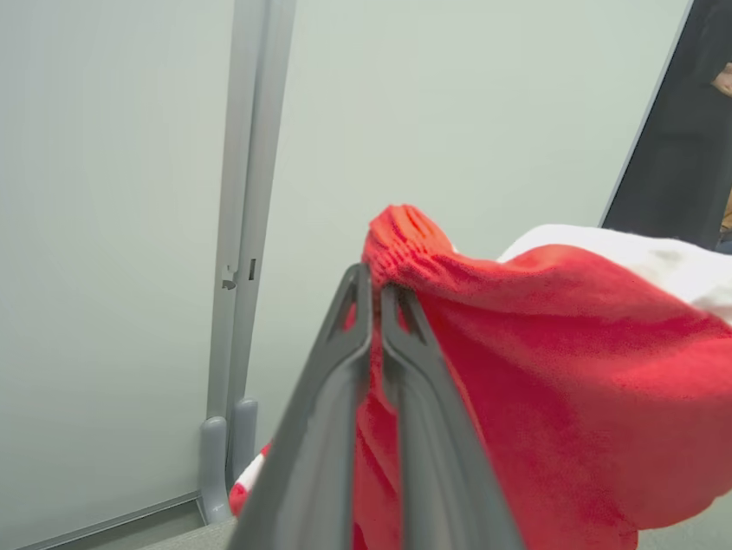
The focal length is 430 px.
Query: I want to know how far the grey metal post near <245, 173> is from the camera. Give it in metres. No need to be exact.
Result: The grey metal post near <245, 173> sits about 0.51 m away.
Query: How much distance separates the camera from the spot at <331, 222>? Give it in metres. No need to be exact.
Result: The depth is 0.62 m.
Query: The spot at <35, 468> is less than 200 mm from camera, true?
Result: No
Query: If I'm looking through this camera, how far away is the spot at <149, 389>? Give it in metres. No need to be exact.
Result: 0.57 m or so.
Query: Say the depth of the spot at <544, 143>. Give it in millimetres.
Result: The camera is 805 mm from the spot at <544, 143>.
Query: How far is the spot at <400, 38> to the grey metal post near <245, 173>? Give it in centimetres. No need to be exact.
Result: About 27 cm apart.
